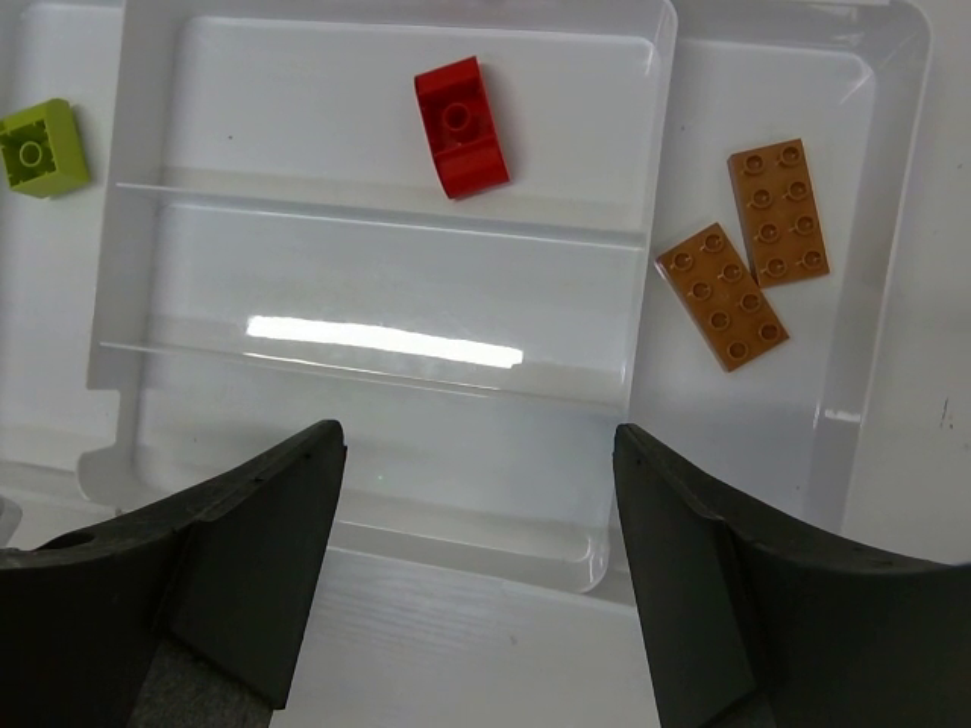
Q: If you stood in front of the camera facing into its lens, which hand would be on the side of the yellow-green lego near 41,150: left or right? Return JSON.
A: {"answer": "right"}
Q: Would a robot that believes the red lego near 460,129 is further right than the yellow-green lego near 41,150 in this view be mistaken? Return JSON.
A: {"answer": "no"}
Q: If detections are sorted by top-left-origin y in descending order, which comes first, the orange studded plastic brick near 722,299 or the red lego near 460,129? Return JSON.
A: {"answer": "the orange studded plastic brick"}
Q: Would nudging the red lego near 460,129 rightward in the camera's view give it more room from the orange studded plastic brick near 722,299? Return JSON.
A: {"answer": "no"}
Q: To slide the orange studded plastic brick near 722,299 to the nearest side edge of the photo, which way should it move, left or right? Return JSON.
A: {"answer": "right"}
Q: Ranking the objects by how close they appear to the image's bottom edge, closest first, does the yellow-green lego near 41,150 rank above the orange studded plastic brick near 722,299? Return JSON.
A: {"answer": "no"}
